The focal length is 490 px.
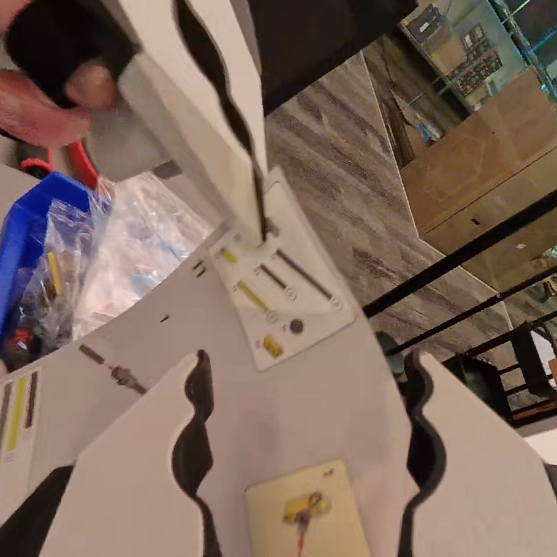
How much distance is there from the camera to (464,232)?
3369 mm

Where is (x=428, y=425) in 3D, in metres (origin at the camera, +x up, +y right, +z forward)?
(-0.031, 0.031, 0.095)

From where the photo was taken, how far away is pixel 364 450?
5.48 inches

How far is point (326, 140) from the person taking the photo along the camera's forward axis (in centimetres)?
306.2

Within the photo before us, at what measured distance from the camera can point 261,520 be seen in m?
0.133

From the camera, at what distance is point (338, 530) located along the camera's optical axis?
124 millimetres

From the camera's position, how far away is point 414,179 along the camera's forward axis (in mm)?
3540

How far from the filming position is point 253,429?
0.158m

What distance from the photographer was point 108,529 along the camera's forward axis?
0.071 m

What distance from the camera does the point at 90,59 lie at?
182mm
